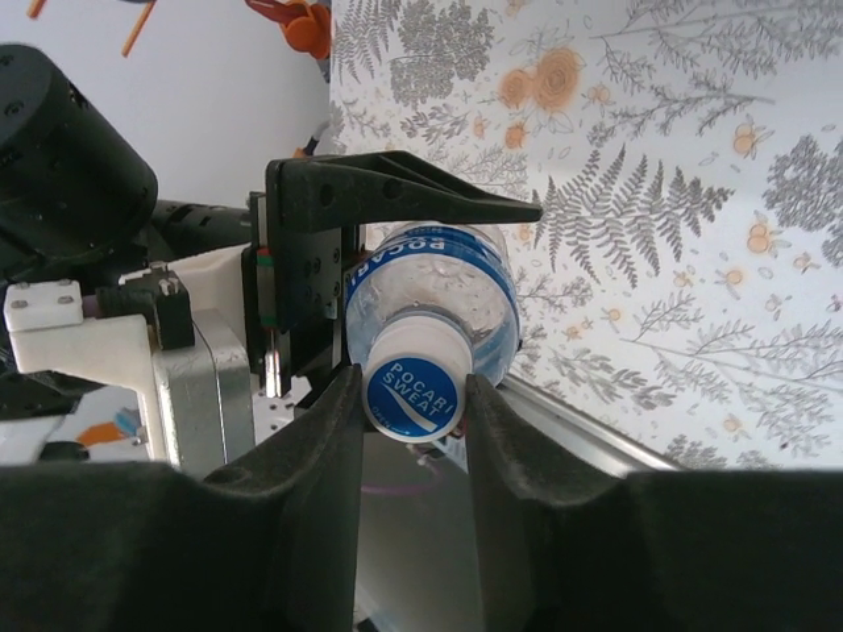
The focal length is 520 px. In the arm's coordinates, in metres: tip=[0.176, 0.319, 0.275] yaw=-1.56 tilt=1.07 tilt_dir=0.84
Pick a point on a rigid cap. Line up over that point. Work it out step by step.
Rigid cap: at (411, 395)
Going straight down, the gripper lands at: (418, 380)
Error right in the image: about 0.007 m
Error up in the image: about -0.001 m
Image right, in the arm's axes = (cos(yaw), sin(yaw)) = (cos(-1.56), sin(-1.56)) = (0.011, -1.000)
Image up, in the arm's axes = (-sin(yaw), cos(yaw)) = (1.000, 0.011)
Move = error right * image right + error up * image up = 0.007 * (0.011, -1.000) + (-0.001) * (1.000, 0.011) = (-0.001, -0.007) m
New position = tip + move = (0.176, 0.319) + (-0.001, -0.007) = (0.175, 0.312) m
Length of the move = sqrt((-0.001)^2 + (-0.007)^2) = 0.007 m
Lined up before the move (within 0.02 m)? 0.007 < 0.02, so yes
